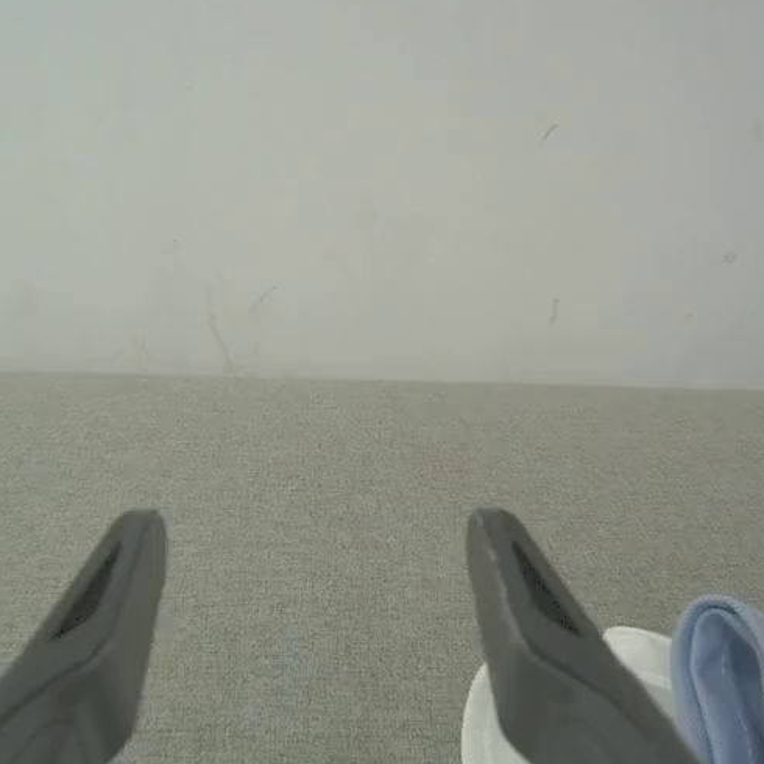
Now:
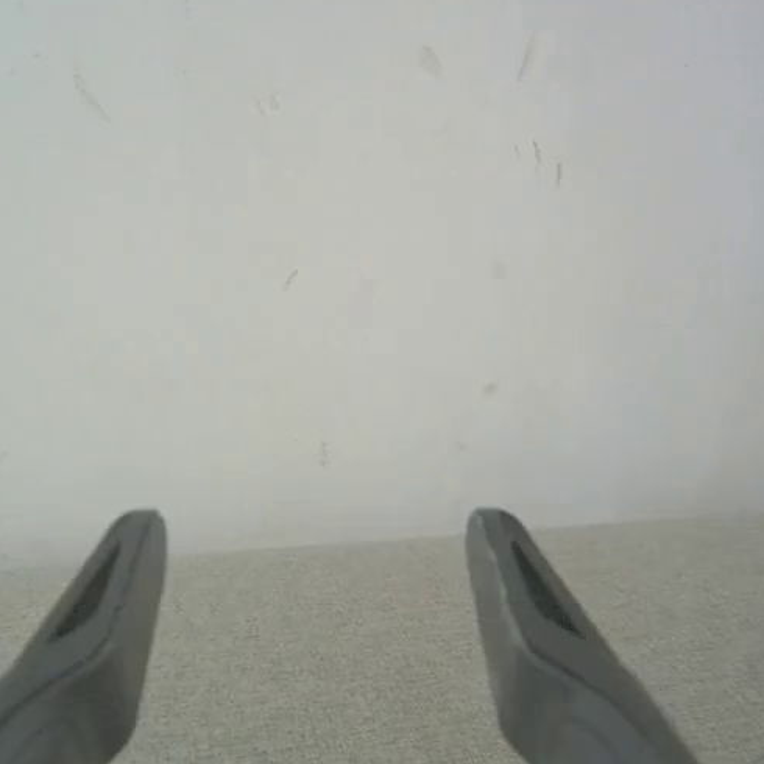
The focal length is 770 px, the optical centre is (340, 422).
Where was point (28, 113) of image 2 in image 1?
out of view
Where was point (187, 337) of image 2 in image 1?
[444, 187]
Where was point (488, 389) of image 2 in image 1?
[725, 258]
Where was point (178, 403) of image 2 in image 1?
[428, 250]
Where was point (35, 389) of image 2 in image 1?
[306, 228]
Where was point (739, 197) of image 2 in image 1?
out of view
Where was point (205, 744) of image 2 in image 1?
[491, 497]
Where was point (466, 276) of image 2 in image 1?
[720, 141]
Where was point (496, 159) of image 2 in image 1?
out of view
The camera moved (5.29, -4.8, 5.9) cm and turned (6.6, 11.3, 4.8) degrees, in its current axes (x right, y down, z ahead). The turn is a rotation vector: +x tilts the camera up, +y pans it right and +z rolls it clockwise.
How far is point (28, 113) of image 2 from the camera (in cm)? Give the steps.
Match in image 1: out of view, so can't triangulate
Depth by eye ≈ 42.3 cm
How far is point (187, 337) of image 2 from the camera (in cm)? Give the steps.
Match in image 1: (444, 187)
Lens distortion: small
Without the rotation = (444, 187) rotated by (-6.6, -11.3, -4.8) degrees = (275, 281)
Disparity in x = 275 − 187 = 88 px
Pixels from centre = 275 − 340 = -65 px
Depth = (focal length × move right − pixels from centre × move ahead) / disparity = (770 × 5.29 − (-65) × 5.9) / 88 = (4073.3 − (-383.5)) / 88 = 4456.8 / 88 = 50.6 cm
